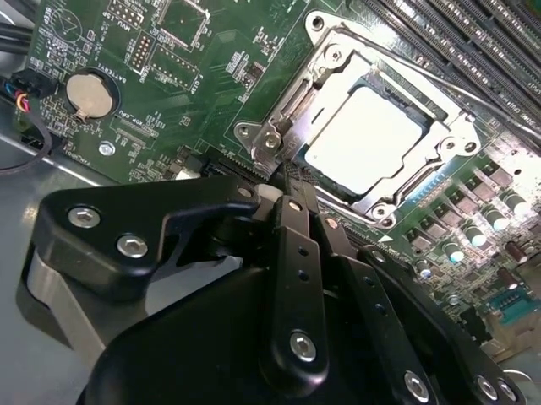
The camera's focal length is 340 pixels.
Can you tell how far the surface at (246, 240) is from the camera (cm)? That's 11.0 centimetres.
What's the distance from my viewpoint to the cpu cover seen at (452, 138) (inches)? Close to 6.0 inches.
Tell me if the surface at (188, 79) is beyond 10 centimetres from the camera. yes
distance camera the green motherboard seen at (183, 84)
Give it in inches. It's 5.9 inches away.
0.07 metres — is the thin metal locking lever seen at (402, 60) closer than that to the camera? no
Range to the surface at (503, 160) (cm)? Looks like 16.4 centimetres.
